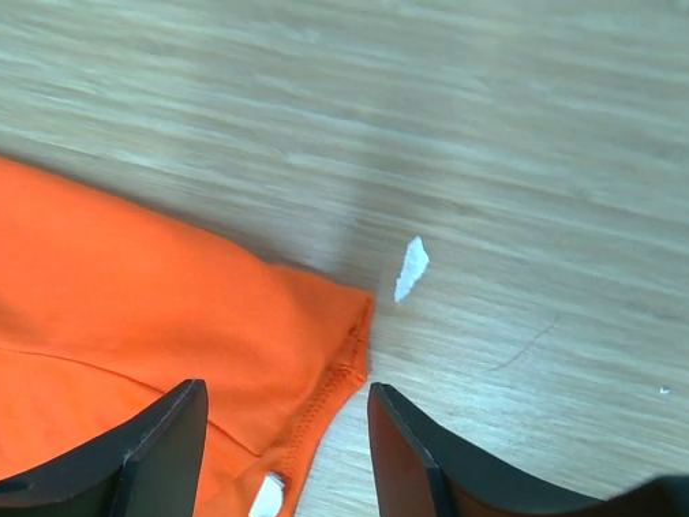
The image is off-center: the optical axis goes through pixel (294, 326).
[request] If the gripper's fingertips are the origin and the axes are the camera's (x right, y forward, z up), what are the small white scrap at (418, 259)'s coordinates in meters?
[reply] (0.057, 0.086, 0.047)
